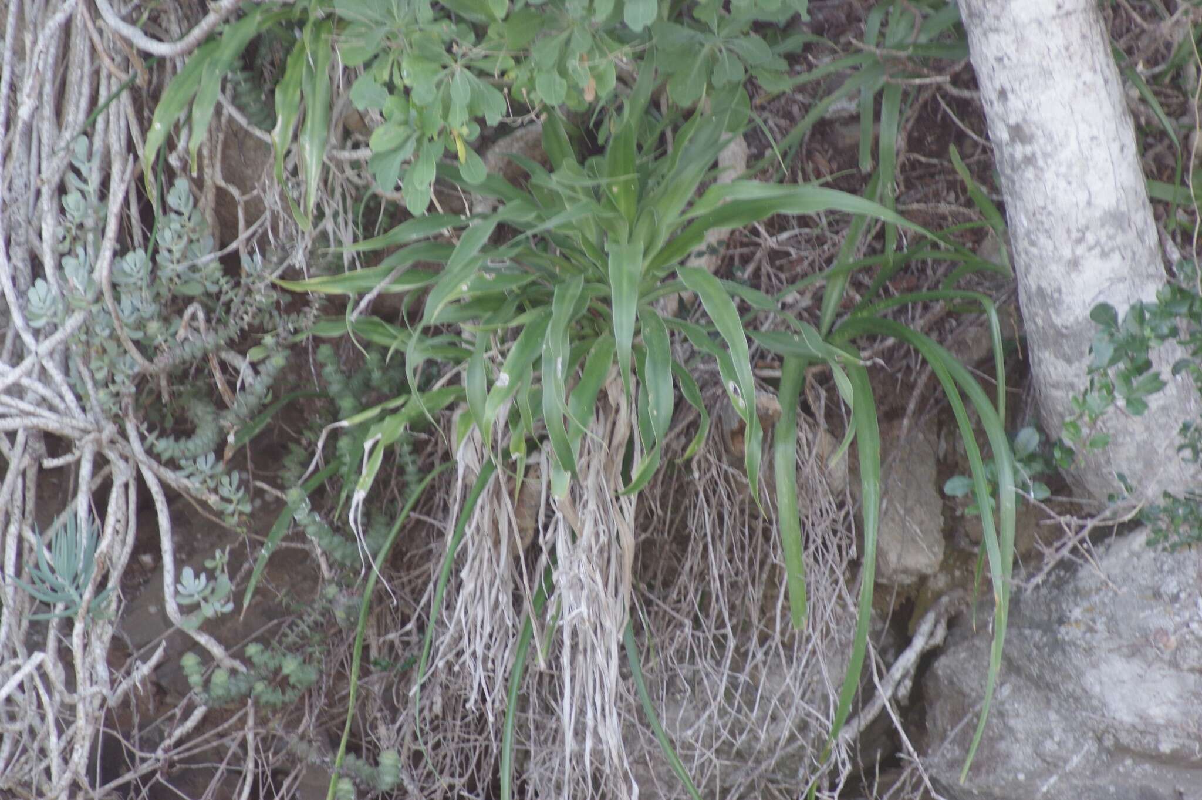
Would a ruler show the gray rock at (x=909, y=509) as wider than 3.6 cm? (Y/N)
Answer:
Y.
How long is the gray rock at (x=909, y=509) at its longest point in centimetres?
Answer:
22 cm.
From the long strap-shaped green leaf at (x=979, y=479), how far is the drooping green leaf at (x=625, y=300) in centimetres?
Answer:
46 cm.
